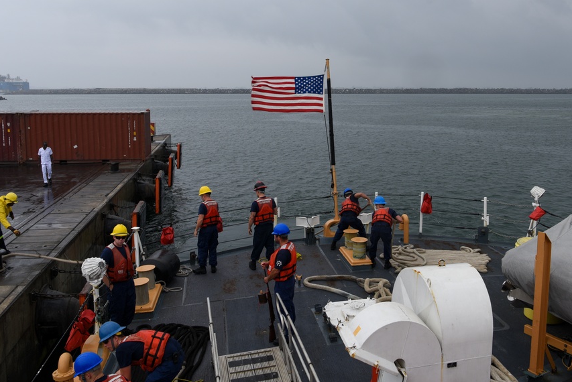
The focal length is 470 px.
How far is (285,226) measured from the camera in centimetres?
677

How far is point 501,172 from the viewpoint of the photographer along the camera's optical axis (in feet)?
109

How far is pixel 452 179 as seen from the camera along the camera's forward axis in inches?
1235

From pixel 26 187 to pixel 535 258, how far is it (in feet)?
59.6

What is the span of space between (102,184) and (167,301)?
38.2 ft

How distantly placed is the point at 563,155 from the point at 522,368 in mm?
41558

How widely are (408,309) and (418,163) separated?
111ft

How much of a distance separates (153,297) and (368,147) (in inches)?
1615

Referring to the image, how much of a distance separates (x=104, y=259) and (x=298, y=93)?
6578 mm

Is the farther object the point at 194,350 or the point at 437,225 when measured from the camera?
the point at 437,225

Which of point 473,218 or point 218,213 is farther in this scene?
point 473,218

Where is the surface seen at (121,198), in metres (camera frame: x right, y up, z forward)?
(-6.11, -0.26, 17.62)

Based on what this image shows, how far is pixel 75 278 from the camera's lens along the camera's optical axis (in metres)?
11.7

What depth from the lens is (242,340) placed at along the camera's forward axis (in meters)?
7.00

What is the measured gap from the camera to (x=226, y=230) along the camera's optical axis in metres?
21.8

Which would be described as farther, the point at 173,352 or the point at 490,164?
the point at 490,164

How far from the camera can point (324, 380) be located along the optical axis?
6085 mm

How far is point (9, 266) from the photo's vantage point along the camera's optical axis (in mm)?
9730

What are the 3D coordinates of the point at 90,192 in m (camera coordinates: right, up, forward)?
(-7.09, -0.06, 17.23)

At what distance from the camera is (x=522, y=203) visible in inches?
975

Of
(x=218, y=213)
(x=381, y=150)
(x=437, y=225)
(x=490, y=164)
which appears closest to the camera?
(x=218, y=213)

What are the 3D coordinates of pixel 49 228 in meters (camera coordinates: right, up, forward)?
(-6.28, -0.98, 12.66)

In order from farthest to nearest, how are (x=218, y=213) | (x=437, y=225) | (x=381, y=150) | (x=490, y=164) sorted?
(x=381, y=150) → (x=490, y=164) → (x=437, y=225) → (x=218, y=213)
